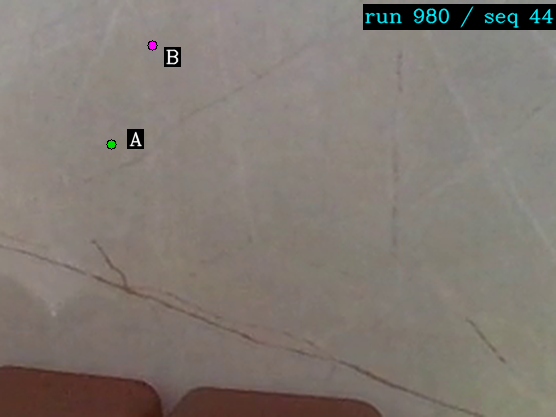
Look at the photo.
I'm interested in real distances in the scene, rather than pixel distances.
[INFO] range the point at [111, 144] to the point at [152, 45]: 1.3 cm
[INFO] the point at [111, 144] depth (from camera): 9.9 cm
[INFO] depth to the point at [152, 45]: 9.5 cm
